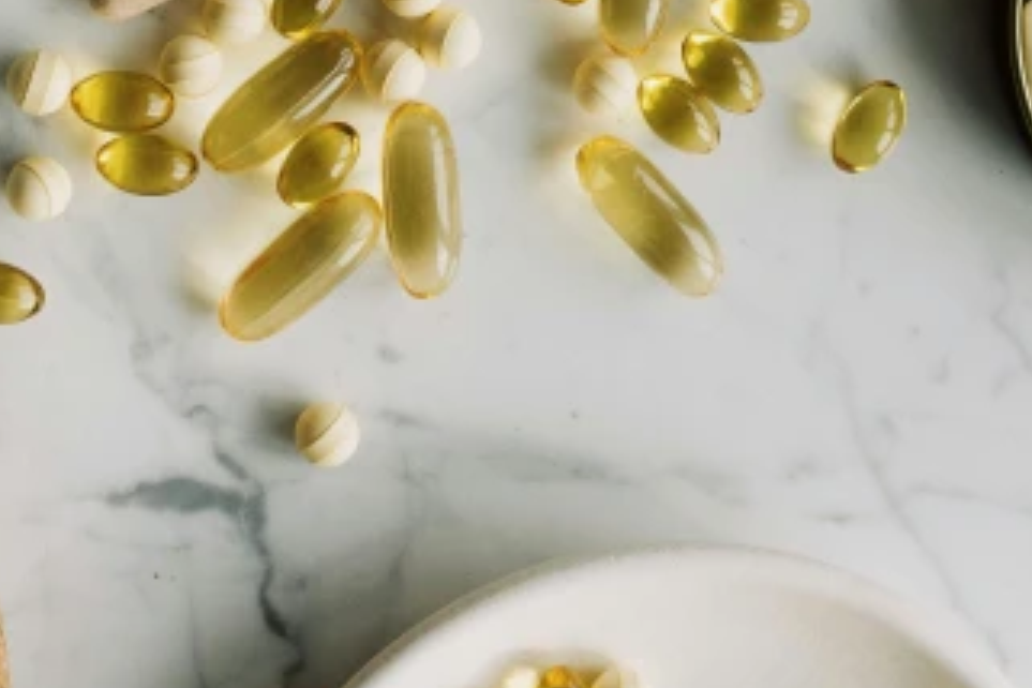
Depth reading at the yellow fish oil softgel at (422, 200)? Round it.
approx. 0.38 meters
Would you say the point at (827, 573) sits under 0.8 meters away from the camera?
yep
Not the pixel distance, the real one: how far is the yellow fish oil softgel at (422, 200) from the point at (644, 464)? Round it.
approx. 0.04 meters
